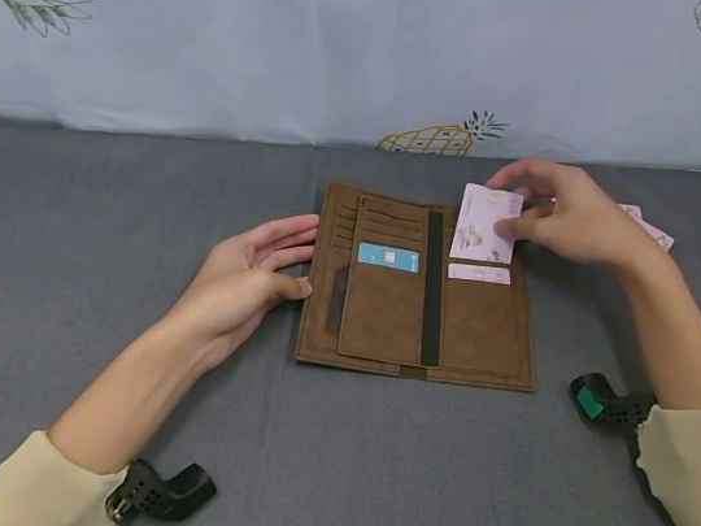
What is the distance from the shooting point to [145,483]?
40.1 centimetres

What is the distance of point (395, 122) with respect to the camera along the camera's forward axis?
0.584 meters

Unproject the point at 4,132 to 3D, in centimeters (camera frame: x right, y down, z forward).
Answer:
(-35.9, -15.0, 60.2)

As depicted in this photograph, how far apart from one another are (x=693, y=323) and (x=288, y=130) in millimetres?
396

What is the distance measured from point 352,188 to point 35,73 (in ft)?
1.051

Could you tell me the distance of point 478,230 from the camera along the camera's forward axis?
54.3cm

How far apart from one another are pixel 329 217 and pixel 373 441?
20.6 centimetres

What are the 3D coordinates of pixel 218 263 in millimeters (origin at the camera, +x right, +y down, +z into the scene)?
(-102, 0, 461)

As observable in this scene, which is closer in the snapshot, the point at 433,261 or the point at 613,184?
the point at 433,261

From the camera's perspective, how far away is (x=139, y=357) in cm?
40.1

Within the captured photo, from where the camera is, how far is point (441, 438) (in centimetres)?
46.8

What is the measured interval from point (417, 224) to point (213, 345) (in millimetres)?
224

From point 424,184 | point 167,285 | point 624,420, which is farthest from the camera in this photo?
point 424,184

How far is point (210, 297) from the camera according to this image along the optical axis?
0.431 metres

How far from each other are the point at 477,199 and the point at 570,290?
119 millimetres

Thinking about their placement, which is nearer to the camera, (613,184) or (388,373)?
(388,373)

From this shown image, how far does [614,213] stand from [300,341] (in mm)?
265

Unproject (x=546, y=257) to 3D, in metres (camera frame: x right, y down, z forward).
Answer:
(0.176, -0.006, 0.542)

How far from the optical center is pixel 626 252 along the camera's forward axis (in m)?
0.435

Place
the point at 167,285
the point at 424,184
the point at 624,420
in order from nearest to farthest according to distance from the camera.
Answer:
1. the point at 624,420
2. the point at 167,285
3. the point at 424,184

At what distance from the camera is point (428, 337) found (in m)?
0.503

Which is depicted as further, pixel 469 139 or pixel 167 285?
pixel 469 139

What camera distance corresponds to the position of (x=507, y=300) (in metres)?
0.525
